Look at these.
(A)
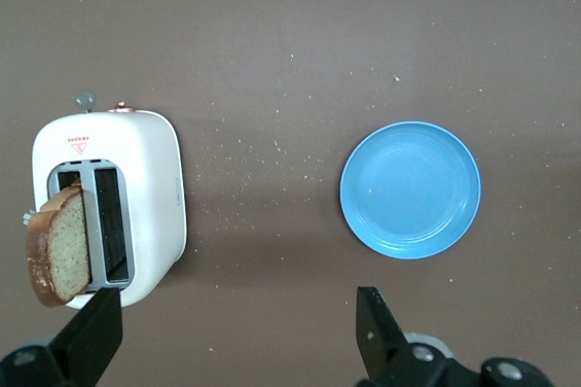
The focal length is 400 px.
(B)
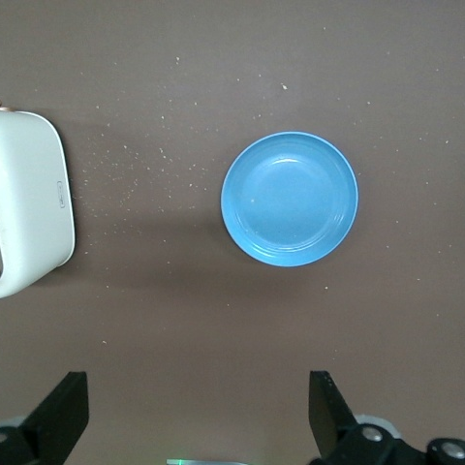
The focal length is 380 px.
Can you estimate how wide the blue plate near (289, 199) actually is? Around 20.0 cm, I'd say.
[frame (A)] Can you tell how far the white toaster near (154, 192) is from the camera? Estimated at 45.6 cm.
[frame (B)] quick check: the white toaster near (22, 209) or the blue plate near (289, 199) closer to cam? Pretty sure it's the white toaster.
